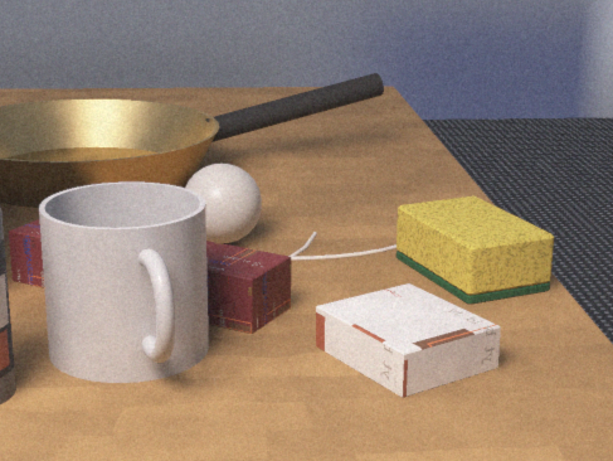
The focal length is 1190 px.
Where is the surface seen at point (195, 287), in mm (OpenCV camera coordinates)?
(-62, 32, 662)

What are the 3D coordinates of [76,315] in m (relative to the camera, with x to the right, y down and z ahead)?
(-0.125, 0.046, 0.645)

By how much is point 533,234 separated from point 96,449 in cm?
33.7

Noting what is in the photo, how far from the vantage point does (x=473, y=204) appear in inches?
33.18

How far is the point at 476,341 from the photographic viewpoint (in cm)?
65.6

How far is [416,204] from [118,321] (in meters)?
0.277

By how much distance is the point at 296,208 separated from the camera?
0.967m

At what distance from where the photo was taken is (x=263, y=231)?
0.910 m

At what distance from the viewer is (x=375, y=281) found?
80.7 centimetres

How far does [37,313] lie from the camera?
2.454 ft

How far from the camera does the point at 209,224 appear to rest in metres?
0.853

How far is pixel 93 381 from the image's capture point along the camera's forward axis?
2.144ft

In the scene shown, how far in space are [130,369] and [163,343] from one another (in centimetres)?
4.6
